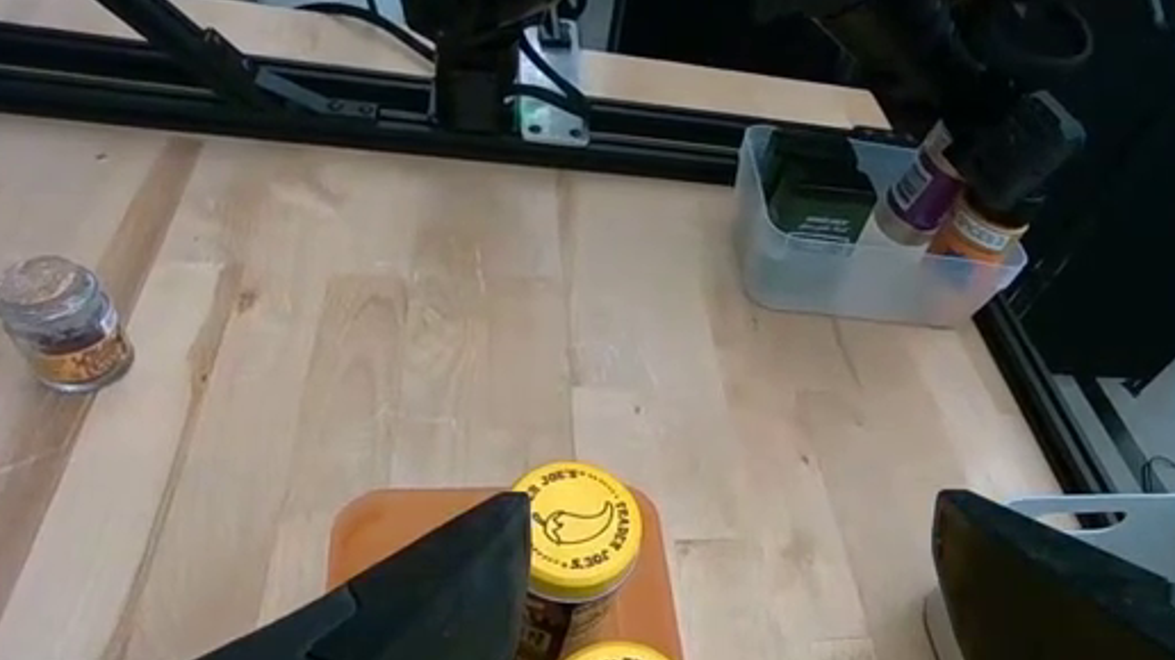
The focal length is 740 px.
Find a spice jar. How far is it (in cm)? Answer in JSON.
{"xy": [53, 308], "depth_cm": 32.5}
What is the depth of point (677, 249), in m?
0.52
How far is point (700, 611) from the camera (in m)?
0.36
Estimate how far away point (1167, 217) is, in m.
1.44
